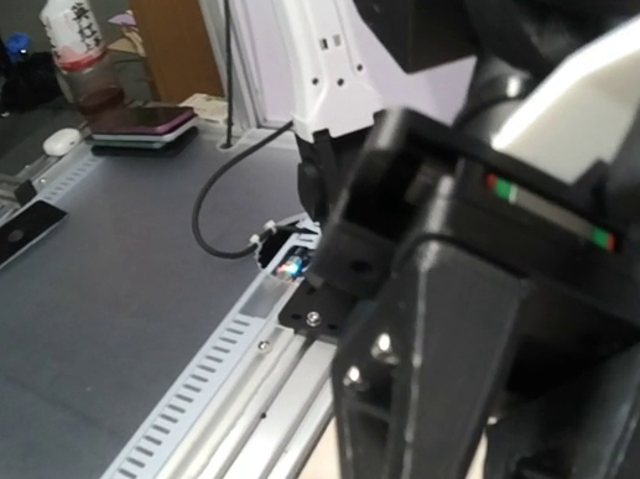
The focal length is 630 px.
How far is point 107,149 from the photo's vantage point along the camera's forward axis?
0.826 metres

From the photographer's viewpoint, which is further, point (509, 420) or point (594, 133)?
point (509, 420)

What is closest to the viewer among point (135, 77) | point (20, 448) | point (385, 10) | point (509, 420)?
point (509, 420)

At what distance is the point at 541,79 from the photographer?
155mm

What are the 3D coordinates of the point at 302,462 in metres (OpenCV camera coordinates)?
(-0.012, 0.158, 0.433)

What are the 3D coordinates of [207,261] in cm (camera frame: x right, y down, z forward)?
(-11.1, 2.2, 61.5)

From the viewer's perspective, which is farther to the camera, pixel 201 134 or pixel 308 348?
pixel 201 134

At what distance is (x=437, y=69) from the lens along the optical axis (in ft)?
2.225

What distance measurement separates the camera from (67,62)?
0.860 metres

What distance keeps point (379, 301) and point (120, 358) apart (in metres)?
0.444

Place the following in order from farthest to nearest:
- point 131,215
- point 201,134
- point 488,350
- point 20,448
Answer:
point 201,134, point 131,215, point 20,448, point 488,350

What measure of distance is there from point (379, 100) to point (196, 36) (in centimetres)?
119.6

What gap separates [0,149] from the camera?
2915mm

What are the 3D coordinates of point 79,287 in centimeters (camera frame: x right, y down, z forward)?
(-24.4, 4.9, 61.5)

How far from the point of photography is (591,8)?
14.6 cm

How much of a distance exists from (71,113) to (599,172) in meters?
3.301

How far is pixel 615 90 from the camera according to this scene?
102 millimetres

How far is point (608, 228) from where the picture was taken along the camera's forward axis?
127mm

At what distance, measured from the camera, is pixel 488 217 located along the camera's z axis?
0.387 ft

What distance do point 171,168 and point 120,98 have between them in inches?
9.56

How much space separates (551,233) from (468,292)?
0.023 meters

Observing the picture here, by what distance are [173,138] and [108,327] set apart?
11.68 inches

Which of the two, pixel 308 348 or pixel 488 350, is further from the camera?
pixel 308 348
